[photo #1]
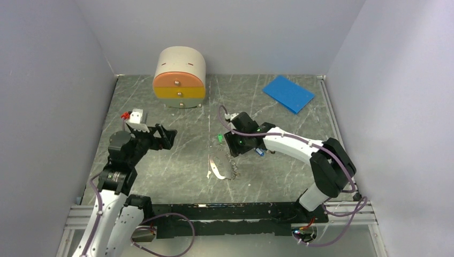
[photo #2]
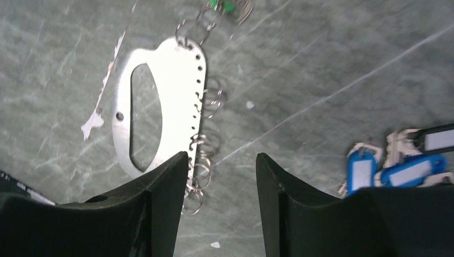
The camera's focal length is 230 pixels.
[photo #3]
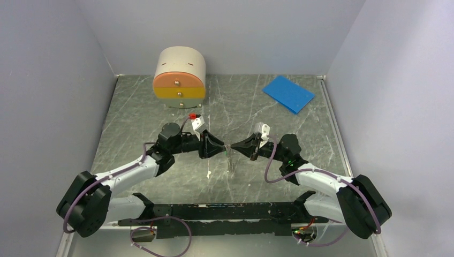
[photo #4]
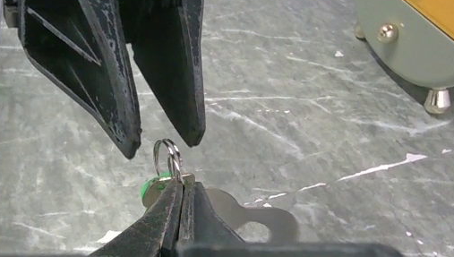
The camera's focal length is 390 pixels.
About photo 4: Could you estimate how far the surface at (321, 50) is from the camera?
52.4 cm
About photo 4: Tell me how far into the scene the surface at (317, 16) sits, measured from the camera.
58.2 cm
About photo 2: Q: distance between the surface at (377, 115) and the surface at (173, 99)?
16.3 cm
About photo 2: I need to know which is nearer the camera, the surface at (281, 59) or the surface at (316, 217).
the surface at (316, 217)
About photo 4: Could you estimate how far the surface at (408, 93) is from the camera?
46.9 cm
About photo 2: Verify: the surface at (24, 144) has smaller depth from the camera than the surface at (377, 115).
no
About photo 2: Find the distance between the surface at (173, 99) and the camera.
19.8 cm
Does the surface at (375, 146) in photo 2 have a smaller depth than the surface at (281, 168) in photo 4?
yes
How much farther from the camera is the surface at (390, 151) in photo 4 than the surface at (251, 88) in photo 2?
22.0 cm
